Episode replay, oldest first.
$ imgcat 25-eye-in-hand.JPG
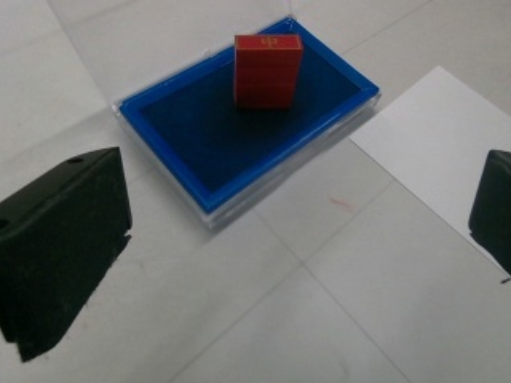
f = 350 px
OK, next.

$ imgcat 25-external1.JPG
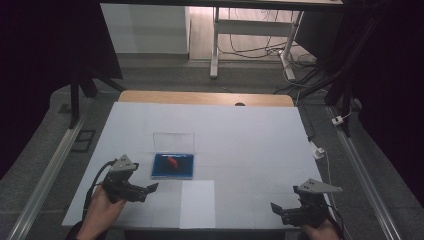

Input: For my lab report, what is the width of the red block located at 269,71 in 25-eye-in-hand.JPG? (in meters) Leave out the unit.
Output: 0.033
